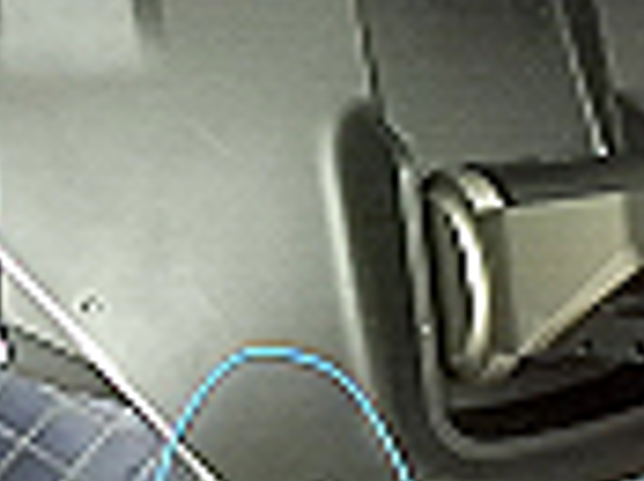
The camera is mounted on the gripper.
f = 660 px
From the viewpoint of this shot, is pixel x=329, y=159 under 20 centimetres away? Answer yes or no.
no
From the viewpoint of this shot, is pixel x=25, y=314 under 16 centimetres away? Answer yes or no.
no
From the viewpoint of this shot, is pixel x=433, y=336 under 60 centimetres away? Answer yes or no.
yes
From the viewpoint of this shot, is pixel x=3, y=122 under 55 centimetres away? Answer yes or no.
yes
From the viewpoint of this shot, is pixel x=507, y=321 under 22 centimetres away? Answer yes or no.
no
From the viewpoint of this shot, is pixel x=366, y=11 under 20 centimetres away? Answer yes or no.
no
